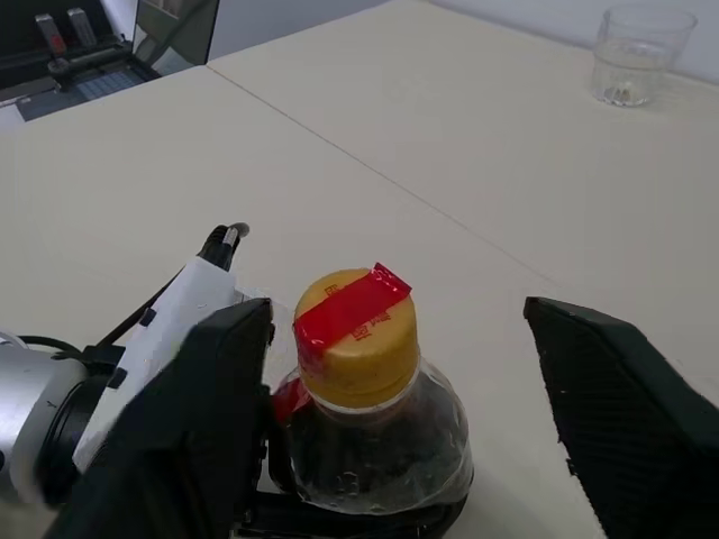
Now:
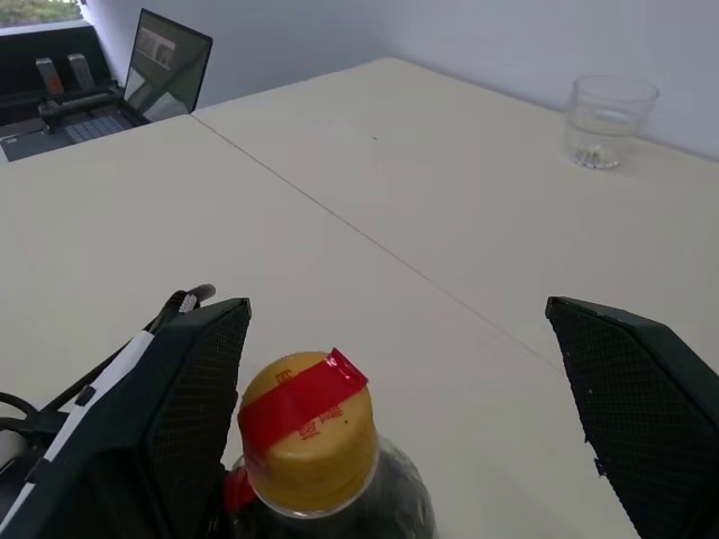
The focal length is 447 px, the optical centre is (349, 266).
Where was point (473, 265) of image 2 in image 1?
[500, 207]
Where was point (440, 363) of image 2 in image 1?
[471, 301]
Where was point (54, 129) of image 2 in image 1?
[66, 87]
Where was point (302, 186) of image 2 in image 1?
[323, 134]
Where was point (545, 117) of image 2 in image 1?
[570, 54]
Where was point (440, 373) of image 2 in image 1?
[471, 311]
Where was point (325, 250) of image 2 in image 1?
[351, 197]
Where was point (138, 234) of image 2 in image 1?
[165, 186]
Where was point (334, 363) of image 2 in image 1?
moved
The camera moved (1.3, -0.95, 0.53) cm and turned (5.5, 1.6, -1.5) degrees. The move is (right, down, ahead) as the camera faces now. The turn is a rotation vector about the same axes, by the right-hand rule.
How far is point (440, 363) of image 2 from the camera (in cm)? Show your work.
Same point in image 1: (471, 301)
Lens distortion: small
Without the rotation = (471, 301) rotated by (-5.5, -1.6, 1.5) degrees = (458, 347)
Disparity in x = 458 − 440 = 18 px
Pixels from centre = 458 − 349 = 109 px
Depth = (focal length × move right − pixels from centre × move ahead) / disparity = (447 × 1.3 − 109 × 0.53) / 18 = (581.1 − 57.77) / 18 = 523.33 / 18 = 29.1 cm
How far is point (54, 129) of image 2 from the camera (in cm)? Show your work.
Same point in image 1: (66, 87)
Lens distortion: small
Without the rotation = (66, 87) rotated by (-5.5, -1.6, 1.5) degrees = (62, 125)
Disparity in x = 62 − 54 = 8 px, too small to triangulate
Depth ≈ 90.5 cm
